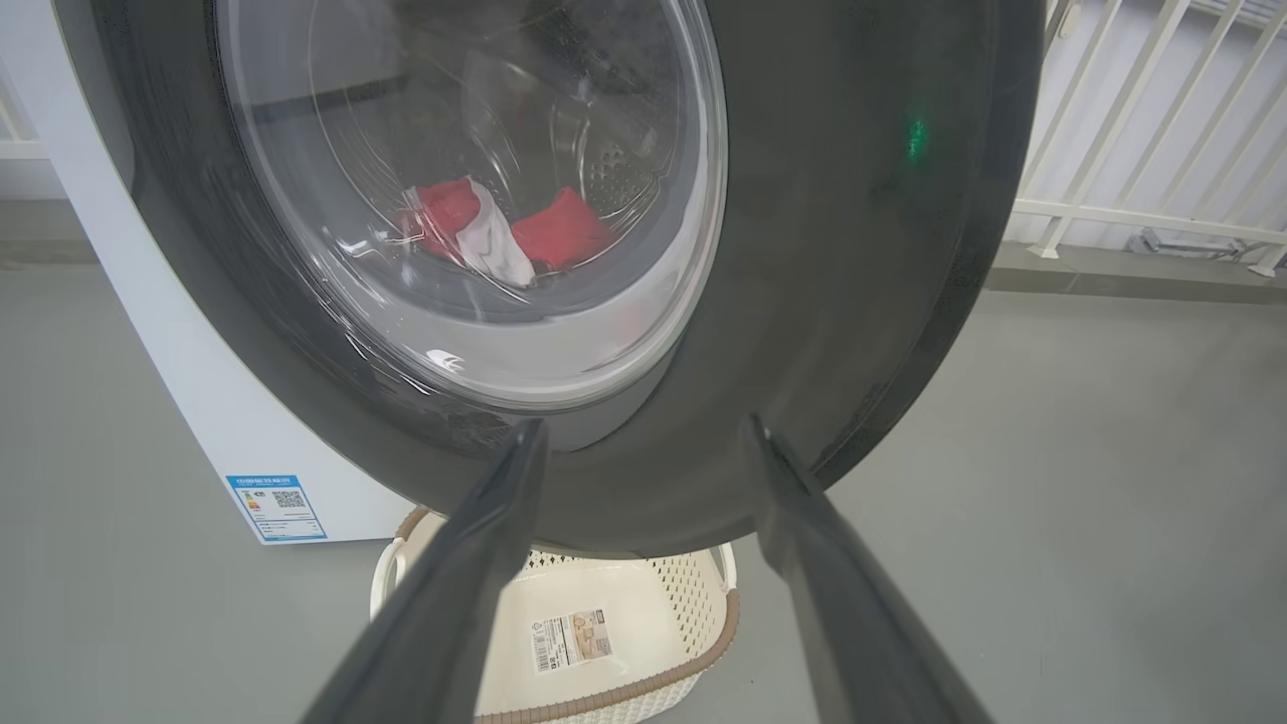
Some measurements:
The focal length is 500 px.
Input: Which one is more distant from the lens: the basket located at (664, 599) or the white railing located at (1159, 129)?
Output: The white railing
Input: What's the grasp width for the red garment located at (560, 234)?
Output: 7.2 cm
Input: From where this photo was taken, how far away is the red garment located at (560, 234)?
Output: 45.8 cm
